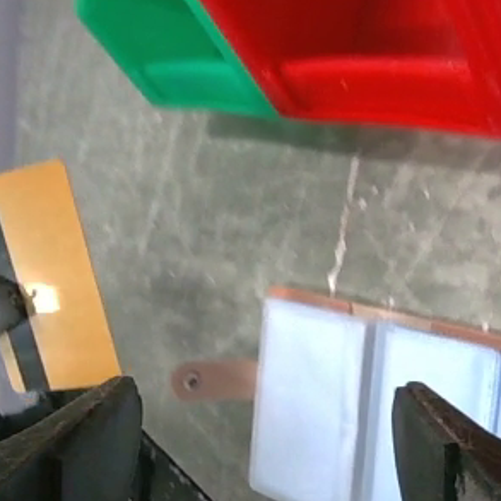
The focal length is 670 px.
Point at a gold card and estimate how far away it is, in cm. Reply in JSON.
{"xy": [40, 274], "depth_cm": 25.0}
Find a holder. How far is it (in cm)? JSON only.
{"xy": [447, 370], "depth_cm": 24.8}
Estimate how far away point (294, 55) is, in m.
0.266
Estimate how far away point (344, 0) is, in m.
0.273
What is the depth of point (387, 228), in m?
0.281
